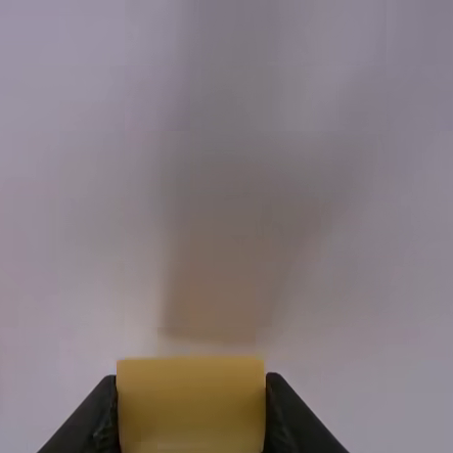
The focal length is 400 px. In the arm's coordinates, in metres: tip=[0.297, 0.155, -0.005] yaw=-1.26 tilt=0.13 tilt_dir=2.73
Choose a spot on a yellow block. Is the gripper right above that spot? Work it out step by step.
Yellow block: at (190, 404)
Going straight down, the gripper lands at: (194, 397)
Error right in the picture ≈ 0.000 m
Error up in the picture ≈ 0.007 m
Picture right, in the arm's axes = (cos(yaw), sin(yaw)) = (cos(-1.26), sin(-1.26)) = (0.306, -0.952)
Picture up, in the arm's axes = (-sin(yaw), cos(yaw)) = (0.952, 0.306)
Move = error right * picture right + error up * picture up = 0.000 * (0.306, -0.952) + 0.007 * (0.952, 0.306) = (0.007, 0.002) m
Target = tip + move = (0.297, 0.155) + (0.007, 0.002) = (0.304, 0.157) m
Length of the move = sqrt(0.007^2 + 0.002^2) = 0.007 m
Lined up (within 0.02 m)? 0.007 < 0.02, so yes
